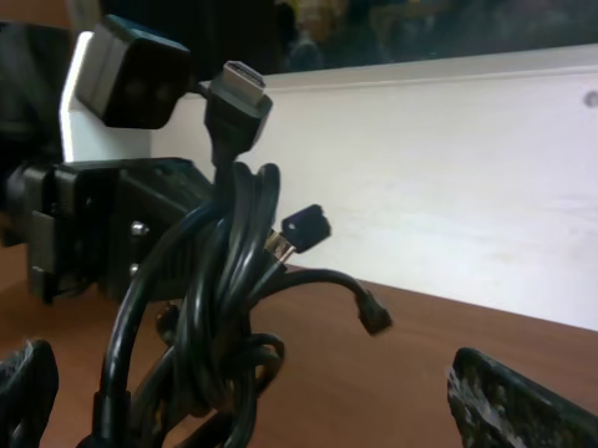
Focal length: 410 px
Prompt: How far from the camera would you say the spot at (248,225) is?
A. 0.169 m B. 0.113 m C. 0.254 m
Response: B. 0.113 m

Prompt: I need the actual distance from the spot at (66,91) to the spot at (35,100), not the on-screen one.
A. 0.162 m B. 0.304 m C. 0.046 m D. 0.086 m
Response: C. 0.046 m

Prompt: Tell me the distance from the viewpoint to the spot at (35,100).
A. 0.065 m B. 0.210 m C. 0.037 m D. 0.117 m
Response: B. 0.210 m

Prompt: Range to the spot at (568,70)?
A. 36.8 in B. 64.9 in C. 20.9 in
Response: C. 20.9 in

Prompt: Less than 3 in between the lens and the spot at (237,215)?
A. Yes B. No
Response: B. No

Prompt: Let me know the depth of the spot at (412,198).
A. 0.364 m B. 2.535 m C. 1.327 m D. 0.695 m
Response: D. 0.695 m

